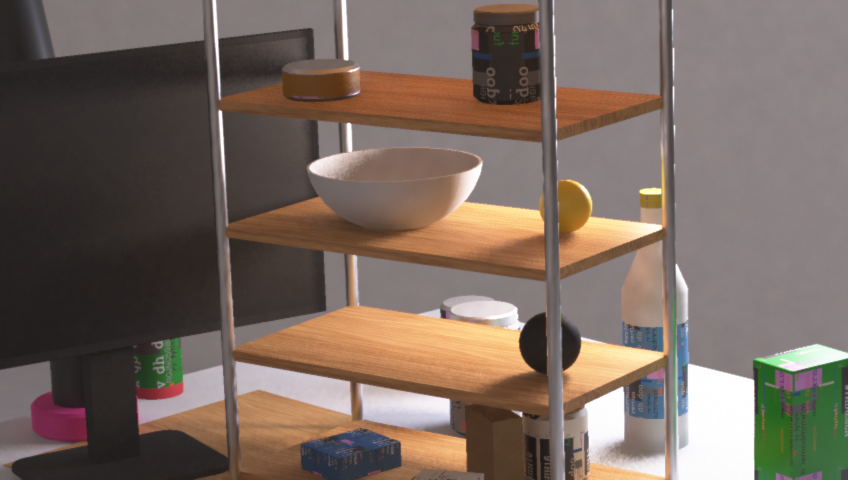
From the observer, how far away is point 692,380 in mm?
3091

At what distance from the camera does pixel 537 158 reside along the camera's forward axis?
613.2 cm

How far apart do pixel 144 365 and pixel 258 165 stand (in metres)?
0.388

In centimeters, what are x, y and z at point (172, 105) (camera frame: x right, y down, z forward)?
(-28.6, -15.3, 276.3)

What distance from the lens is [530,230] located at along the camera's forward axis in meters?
2.619

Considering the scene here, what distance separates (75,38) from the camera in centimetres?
647.5

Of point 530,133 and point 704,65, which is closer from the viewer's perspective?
point 530,133

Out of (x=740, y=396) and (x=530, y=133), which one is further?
(x=740, y=396)

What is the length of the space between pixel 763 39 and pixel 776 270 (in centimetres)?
57.6

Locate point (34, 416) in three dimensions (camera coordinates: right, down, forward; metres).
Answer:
(-0.474, 0.215, 2.950)

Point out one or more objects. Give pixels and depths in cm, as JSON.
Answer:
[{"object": "bottle", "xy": [649, 338], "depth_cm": 278.3}, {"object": "ball", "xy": [571, 206], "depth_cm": 257.0}]

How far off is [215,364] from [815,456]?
409.5cm

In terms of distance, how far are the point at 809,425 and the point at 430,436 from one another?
19.39 inches

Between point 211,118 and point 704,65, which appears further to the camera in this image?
point 704,65

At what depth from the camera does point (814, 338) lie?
6.004 m

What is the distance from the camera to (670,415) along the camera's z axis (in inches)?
104.53

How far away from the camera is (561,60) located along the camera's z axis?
19.859 feet

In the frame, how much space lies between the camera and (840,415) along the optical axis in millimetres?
2597
